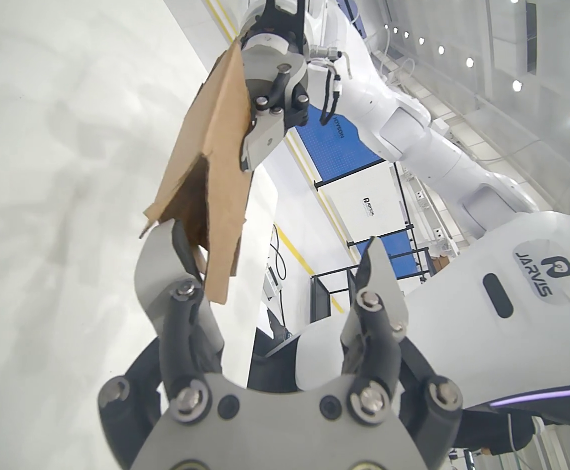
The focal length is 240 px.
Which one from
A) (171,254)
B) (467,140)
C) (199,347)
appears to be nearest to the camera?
(199,347)

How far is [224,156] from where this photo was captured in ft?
0.42

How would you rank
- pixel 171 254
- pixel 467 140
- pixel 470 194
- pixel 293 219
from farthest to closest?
pixel 467 140 > pixel 293 219 > pixel 470 194 > pixel 171 254

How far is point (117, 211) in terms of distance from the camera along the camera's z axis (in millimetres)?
282

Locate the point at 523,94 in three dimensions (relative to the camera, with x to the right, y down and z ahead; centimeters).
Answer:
(375.7, -222.5, 348.3)

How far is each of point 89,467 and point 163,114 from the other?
0.46 metres

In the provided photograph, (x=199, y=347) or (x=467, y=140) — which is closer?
(x=199, y=347)

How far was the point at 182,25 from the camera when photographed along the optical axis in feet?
5.54

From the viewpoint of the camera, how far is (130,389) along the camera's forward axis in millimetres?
66

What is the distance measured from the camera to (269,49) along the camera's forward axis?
19.7 centimetres

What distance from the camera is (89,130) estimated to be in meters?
0.27

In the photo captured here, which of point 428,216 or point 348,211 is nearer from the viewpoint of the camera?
point 348,211

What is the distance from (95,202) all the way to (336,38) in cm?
34.4

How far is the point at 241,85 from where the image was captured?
0.473 feet

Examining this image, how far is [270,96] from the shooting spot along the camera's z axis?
17.1 centimetres

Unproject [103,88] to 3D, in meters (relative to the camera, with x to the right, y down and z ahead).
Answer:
(-0.243, -0.197, 0.304)

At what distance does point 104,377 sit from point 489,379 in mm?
475

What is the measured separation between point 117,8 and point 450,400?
603 millimetres

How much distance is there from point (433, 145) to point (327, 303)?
7.187ft

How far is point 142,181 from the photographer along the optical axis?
0.33 meters

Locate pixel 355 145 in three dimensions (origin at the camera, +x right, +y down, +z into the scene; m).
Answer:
(0.926, -1.175, 3.143)

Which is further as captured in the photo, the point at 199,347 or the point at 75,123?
the point at 75,123

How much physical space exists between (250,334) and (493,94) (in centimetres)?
590.3
